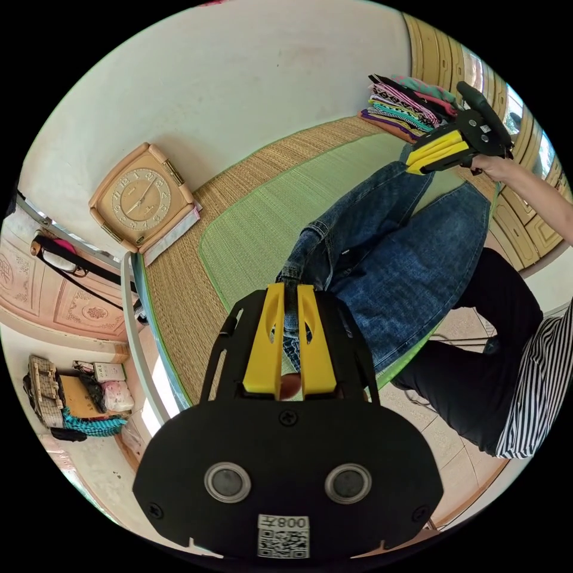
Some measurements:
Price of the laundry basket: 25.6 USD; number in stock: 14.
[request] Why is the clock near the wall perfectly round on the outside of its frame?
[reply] It is not; its outer frame is roughly rectangular.
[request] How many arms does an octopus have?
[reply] An octopus has eight arms.
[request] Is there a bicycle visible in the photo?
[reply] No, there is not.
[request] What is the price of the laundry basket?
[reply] 25.6 USD.
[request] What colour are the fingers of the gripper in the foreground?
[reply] Yellow.
[request] Along the optical axis, what's the offset from the blue jeans located at (394, 262) to the woven mat located at (256, 227), in centimeters? Just the number.
[reply] 13.0
